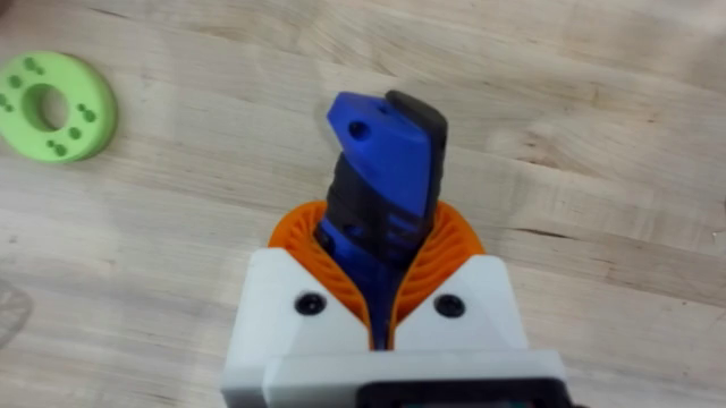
i need the depth for the spot at pixel (315, 35)
In inches, please. approx. 13.8 inches
Tell me how far into the scene the spot at pixel (296, 116) sits, measured from the camera. In inches, please. approx. 14.1 inches
Distance of the spot at pixel (621, 58) from camera < 30 inches? yes
Give me the range from the camera to the spot at pixel (142, 302). In inches, please. approx. 15.0 inches
How far does the camera sit from the spot at pixel (292, 192) in inches? approx. 14.5 inches
What's the range from the camera to the spot at pixel (515, 102) in inches? approx. 14.2 inches
What's the distance to the spot at pixel (575, 324) from the camera position in inches? approx. 15.4 inches
